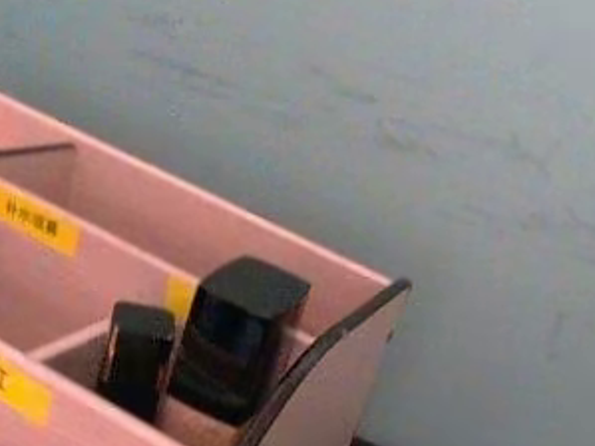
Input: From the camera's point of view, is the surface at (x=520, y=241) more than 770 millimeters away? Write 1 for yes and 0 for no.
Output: 0
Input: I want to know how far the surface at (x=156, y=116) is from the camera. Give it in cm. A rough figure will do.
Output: 45 centimeters.
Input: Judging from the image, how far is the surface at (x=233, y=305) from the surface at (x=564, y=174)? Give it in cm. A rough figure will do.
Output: 21 centimeters.
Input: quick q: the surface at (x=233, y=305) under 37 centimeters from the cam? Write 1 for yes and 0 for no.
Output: 1
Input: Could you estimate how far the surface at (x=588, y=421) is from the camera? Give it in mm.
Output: 399 millimeters.
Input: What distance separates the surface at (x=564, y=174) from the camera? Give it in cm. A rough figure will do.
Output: 38 centimeters.
